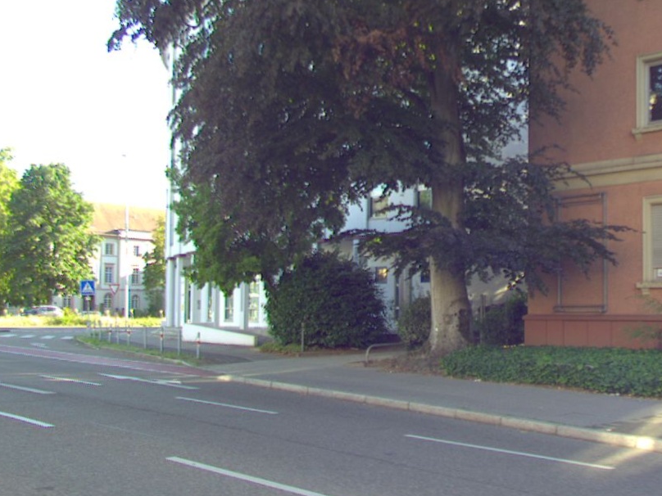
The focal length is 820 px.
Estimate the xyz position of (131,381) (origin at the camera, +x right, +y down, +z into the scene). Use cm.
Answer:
(-438, 293, 1876)

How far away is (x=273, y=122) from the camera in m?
18.5

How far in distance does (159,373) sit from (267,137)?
683cm

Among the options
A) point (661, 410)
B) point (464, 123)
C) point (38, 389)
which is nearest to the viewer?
point (661, 410)

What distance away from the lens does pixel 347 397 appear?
14.8m

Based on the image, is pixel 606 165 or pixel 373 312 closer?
pixel 606 165

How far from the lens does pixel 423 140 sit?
19.6 metres

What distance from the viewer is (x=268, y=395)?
1607 centimetres

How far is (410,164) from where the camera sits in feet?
54.3

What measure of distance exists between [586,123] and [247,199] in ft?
28.7

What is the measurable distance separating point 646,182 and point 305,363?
11.0m

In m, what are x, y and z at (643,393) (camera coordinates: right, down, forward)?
(5.32, 2.40, 13.31)

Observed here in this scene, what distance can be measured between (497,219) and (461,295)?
2.33 meters

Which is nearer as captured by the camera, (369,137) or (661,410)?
(661,410)

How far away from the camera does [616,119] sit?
19.8 metres

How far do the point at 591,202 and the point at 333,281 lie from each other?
9.62 meters

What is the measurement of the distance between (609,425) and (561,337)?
10.0 metres

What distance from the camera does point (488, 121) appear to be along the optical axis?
1833 centimetres

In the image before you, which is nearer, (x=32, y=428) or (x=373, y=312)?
(x=32, y=428)

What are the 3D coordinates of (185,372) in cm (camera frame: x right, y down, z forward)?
(-384, 330, 2252)

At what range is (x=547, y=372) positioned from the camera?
15.5m

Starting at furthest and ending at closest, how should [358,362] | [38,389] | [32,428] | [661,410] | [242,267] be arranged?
[242,267], [358,362], [38,389], [661,410], [32,428]

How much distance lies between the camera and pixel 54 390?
16.3m
